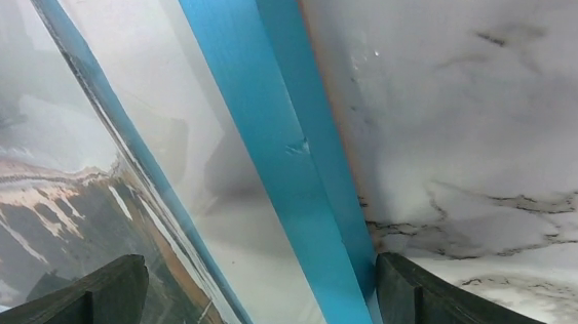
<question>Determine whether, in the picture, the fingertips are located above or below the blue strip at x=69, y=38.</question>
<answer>The fingertips appear below the blue strip at x=69, y=38 in the picture.</answer>
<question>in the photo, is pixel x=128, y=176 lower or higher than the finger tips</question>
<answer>In the photo, pixel x=128, y=176 appears higher than the finger tips.</answer>
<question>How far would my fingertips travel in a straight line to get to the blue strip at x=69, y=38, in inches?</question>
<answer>Something like 4.0 in.</answer>
